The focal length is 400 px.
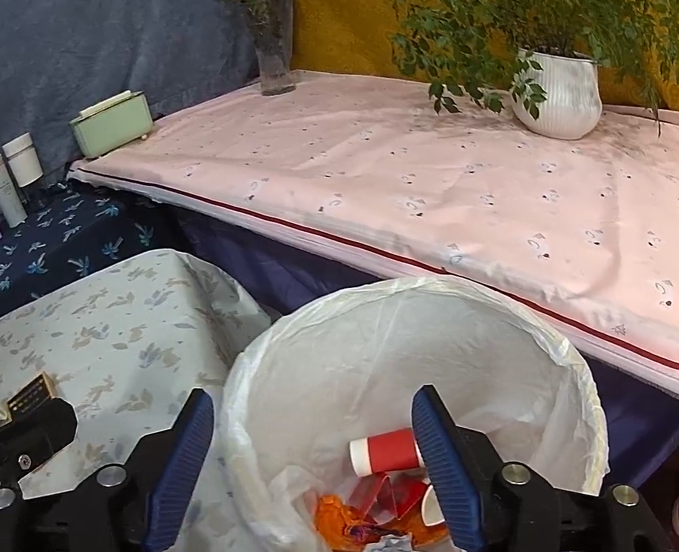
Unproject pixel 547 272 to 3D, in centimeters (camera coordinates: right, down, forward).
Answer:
(16.6, -0.5, 28.8)

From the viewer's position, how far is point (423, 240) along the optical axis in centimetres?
33.4

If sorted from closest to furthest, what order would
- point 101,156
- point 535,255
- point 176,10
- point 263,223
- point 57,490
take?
1. point 57,490
2. point 535,255
3. point 263,223
4. point 101,156
5. point 176,10

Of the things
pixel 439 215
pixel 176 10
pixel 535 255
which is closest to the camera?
pixel 535 255

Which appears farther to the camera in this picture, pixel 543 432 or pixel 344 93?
pixel 344 93

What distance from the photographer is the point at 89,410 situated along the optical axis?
26.6cm

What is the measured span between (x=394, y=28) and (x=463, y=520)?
1.051m

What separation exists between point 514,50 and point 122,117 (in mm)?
811

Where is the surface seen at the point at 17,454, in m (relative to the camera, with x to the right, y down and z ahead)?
(-0.099, 0.054, 0.084)

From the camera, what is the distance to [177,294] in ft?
1.254

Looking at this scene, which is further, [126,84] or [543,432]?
[126,84]

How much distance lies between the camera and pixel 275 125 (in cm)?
72.0

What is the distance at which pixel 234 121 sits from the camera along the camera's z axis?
806 millimetres

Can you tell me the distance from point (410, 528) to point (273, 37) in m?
1.122

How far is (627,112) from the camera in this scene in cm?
62.4

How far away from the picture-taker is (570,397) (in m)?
0.238

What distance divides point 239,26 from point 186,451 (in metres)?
1.254

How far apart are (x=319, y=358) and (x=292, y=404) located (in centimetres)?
4.5

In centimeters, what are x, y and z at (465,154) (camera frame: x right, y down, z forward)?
(17.0, -16.3, 50.1)

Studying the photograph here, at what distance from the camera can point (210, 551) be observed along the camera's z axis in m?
0.176

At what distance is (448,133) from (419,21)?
19.2 centimetres

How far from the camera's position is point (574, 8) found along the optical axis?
35.4 cm

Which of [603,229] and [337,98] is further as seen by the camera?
[337,98]
